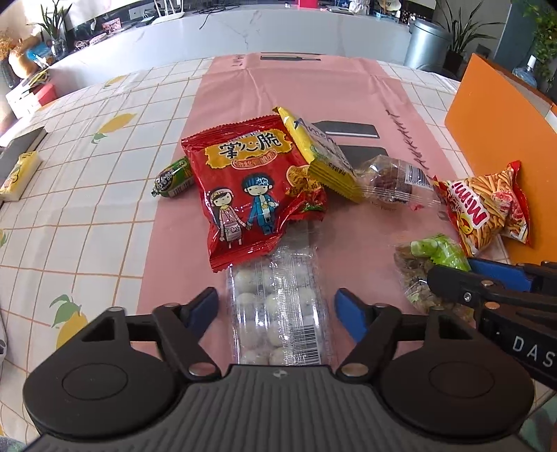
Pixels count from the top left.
- i need the depth for the point at (x=259, y=156)
Report lengths in centimetres. Leave out the unit.
= 18.1
- How far is the point at (x=393, y=333) from where the picture was taken, in centimetres? Leave out the unit.
= 7.9
- The point at (x=107, y=259) and the point at (x=436, y=316): which of them is farther from the lens?
= point at (x=107, y=259)
- Distance of the point at (x=166, y=255) relative to the point at (x=259, y=156), in centimetres? Leave out the unit.
= 10.0
- Estimate the distance between the camera and the point at (x=264, y=239). Report lengths in centimetres. Leave out the unit.
= 16.0
- Distance of the point at (x=166, y=255) from the lens, in centimetres? Leave out the unit.
= 18.0
- quick q: the point at (x=157, y=169) under 34 centimeters from the cam? Reply YES or NO.
= YES
- Calculate the distance from the point at (x=107, y=259) to the point at (x=436, y=316). Report lengths in centimetres. Leave out the unit.
= 22.0
